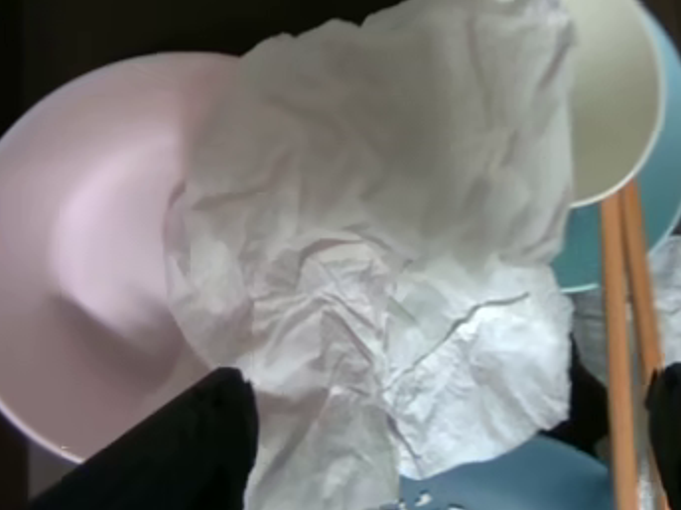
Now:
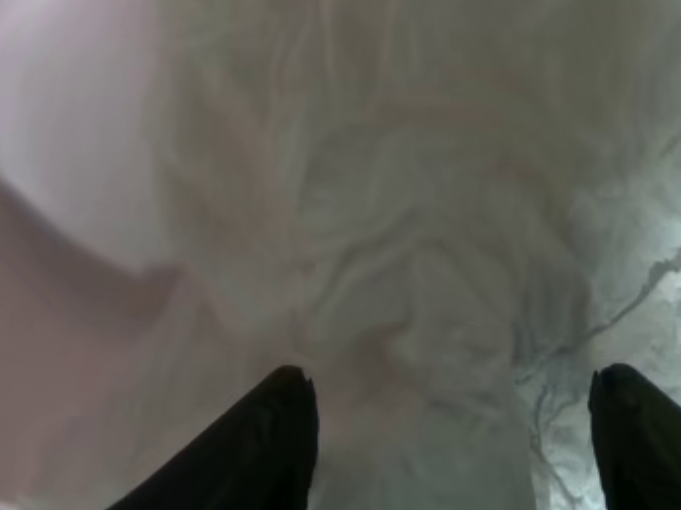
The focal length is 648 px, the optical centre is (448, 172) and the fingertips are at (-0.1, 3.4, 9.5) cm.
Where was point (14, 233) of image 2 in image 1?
[70, 329]
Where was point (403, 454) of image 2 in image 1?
[317, 426]
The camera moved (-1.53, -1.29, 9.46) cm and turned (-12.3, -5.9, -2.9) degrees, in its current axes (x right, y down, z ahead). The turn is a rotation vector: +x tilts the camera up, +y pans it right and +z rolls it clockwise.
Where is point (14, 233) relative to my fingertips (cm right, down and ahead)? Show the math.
Match in image 1: (70, 329)
Lens distortion: small
Corrected for the turn = (70, 329) rotated by (12.3, 5.9, 2.9) degrees = (159, 166)
Disparity in x = 159 - 14 = 145 px
Pixels from centre = 159 - 448 = -289 px
Depth = (focal length * move right - pixels from centre * move ahead) / disparity = (648 * (-1.53) - (-289) * 9.46) / 145 = (-991.44 - (-2733.94)) / 145 = 1742.5 / 145 = 12.0 cm
Right of the camera = (x - centre x) * depth / focal length = (14 - 448) * 12.0 / 648 = -8.0 cm
Down from the camera = (y - centre y) * depth / focal length = (233 - 172) * 12.0 / 648 = 1.1 cm
Offset = (right, down, depth) - fingertips = (-8.0, 1.1, 12.0) - (-0.1, 3.4, 9.5) = (-7.9, -2.3, 2.5) cm
Between the fingers? no
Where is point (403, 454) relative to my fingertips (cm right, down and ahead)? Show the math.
Match in image 1: (317, 426)
Lens distortion: small
Corrected for the turn = (317, 426) rotated by (12.3, 5.9, 2.9) degrees = (382, 268)
Disparity in y = 268 - 454 = -186 px
Pixels from centre = 268 - 172 = 96 px
Depth = (focal length * move down - pixels from centre * move ahead) / disparity = (648 * (-1.29) - 96 * 9.46) / (-186) = (-835.92 - 908.16) / (-186) = -1744.08 / (-186) = 9.4 cm
Right of the camera = (x - centre x) * depth / focal length = (403 - 448) * 9.4 / 648 = -0.7 cm
Down from the camera = (y - centre y) * depth / focal length = (454 - 172) * 9.4 / 648 = 4.1 cm
Offset = (right, down, depth) - fingertips = (-0.7, 4.1, 9.4) - (-0.1, 3.4, 9.5) = (-0.6, 0.7, -0.1) cm
Between the fingers? yes
